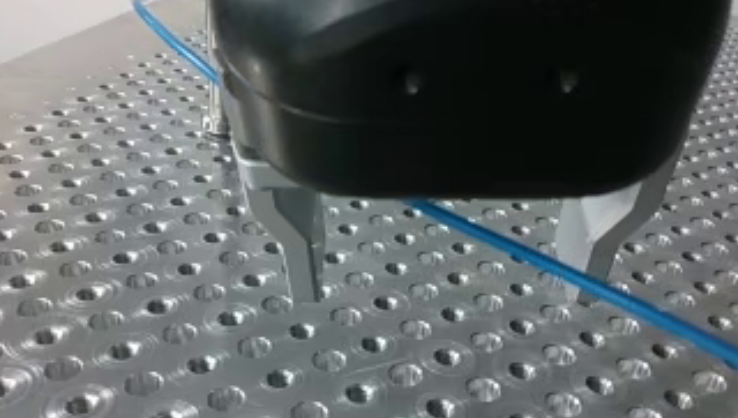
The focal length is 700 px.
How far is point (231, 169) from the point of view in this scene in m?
0.278

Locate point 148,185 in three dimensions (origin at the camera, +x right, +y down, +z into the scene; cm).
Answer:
(-8.0, -0.8, 25.8)

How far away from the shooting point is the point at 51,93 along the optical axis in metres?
0.334

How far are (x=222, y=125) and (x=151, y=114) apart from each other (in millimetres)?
38

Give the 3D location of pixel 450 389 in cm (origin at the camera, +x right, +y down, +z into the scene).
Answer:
(2.0, 4.5, 17.2)

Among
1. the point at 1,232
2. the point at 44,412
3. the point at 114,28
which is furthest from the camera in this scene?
the point at 114,28

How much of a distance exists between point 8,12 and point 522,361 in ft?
4.539

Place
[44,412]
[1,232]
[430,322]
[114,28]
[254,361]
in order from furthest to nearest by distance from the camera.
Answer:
[114,28] → [1,232] → [430,322] → [254,361] → [44,412]

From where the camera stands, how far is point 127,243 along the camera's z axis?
8.70 inches

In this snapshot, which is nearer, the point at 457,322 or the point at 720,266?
the point at 457,322

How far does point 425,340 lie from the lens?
189 millimetres

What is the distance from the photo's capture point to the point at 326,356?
0.182 metres

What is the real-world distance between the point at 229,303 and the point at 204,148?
0.116m

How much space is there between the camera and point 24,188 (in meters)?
0.250

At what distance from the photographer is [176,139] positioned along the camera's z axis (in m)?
0.298

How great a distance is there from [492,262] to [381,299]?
0.045 metres

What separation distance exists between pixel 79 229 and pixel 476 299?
12.7cm

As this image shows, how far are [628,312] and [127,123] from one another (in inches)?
8.60

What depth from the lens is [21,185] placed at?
0.820ft

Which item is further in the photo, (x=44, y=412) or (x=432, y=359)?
(x=432, y=359)

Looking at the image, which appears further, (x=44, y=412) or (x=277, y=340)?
(x=277, y=340)

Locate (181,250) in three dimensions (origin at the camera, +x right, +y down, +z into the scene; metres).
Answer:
(-0.060, 0.013, 0.224)

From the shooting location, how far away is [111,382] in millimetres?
166
